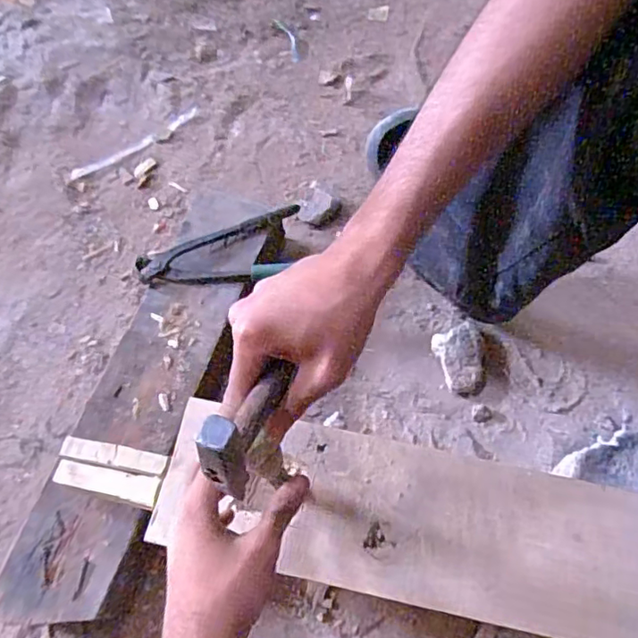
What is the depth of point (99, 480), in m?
0.528
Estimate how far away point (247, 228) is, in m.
0.688
